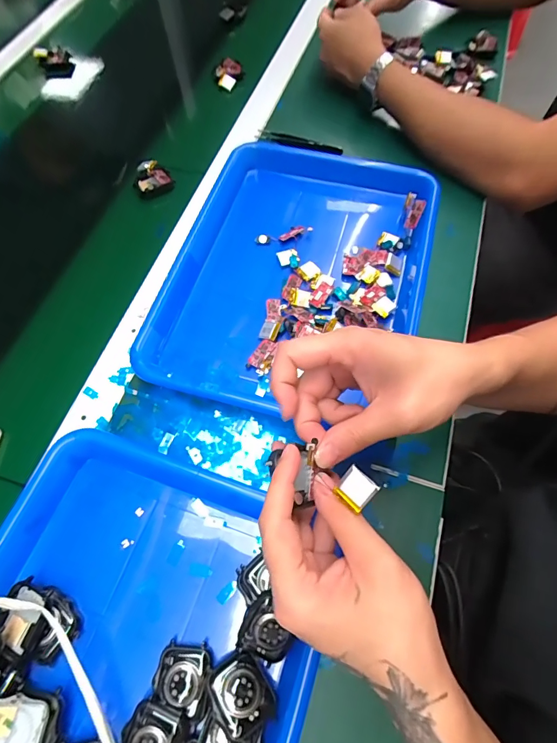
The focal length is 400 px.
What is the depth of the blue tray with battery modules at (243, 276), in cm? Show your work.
Opposite edges: (320, 154), (257, 411)
Actual size ≈ 28.1 cm
Size in pixels = √((320 − 257)² + (411 − 154)²) = 265 px
Distance = focal length × actual size ÷ size in pixels = 400 × 28.1 ÷ 265 = 42.4 cm
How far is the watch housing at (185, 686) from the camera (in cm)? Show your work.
Opposite edges: (204, 644), (189, 719)
Actual size ≈ 5.3 cm
Size in pixels = √((204 − 189)² + (719 − 644)²) = 76 px
Distance = focal length × actual size ÷ size in pixels = 400 × 5.3 ÷ 76 = 27.9 cm
